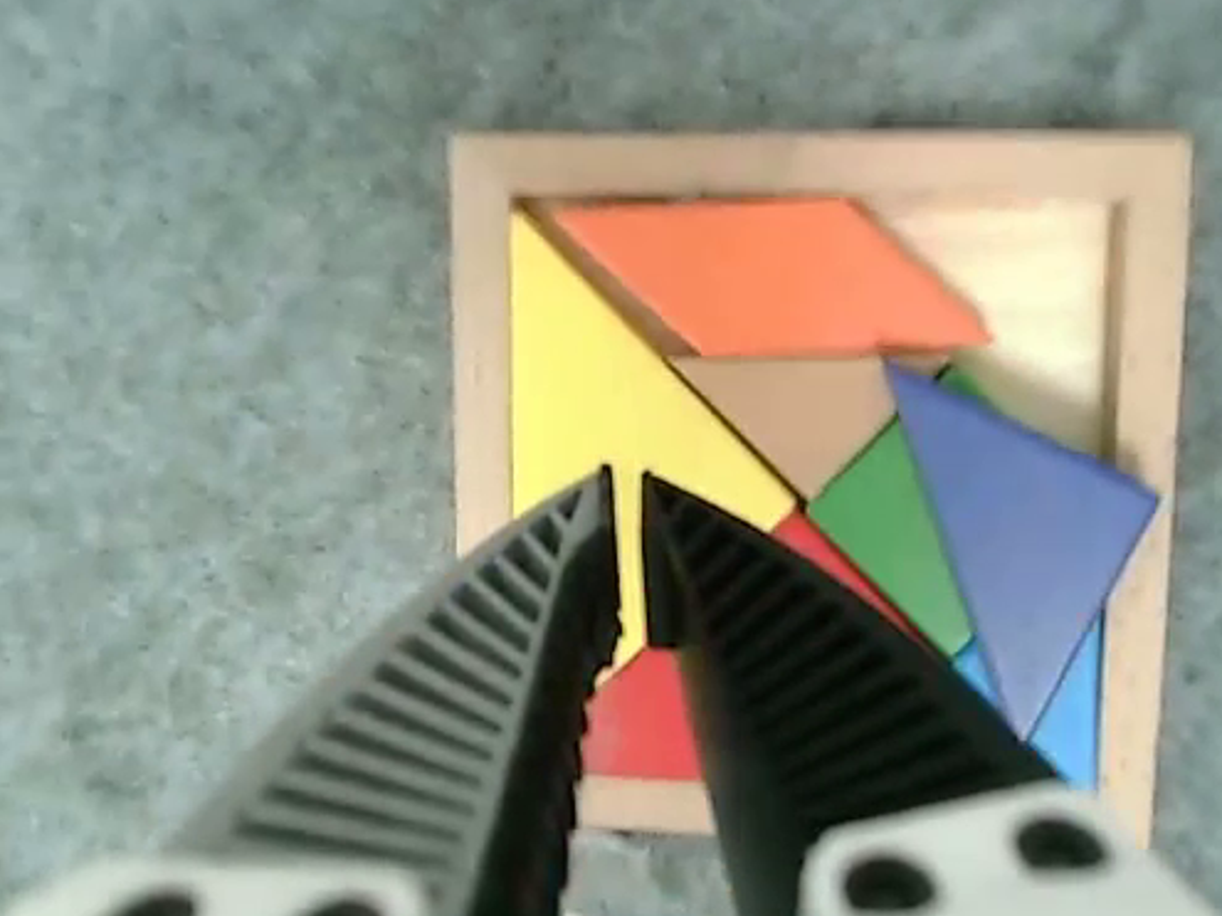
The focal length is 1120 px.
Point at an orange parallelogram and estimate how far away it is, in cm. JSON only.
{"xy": [754, 267], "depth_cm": 18.2}
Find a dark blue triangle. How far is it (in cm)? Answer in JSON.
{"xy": [1015, 517], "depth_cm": 17.8}
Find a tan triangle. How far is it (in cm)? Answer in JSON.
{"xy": [798, 418], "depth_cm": 18.4}
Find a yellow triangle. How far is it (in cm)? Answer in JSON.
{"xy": [569, 393], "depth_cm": 18.6}
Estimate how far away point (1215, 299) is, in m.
0.187
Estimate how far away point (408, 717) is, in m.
0.090
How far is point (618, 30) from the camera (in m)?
0.189
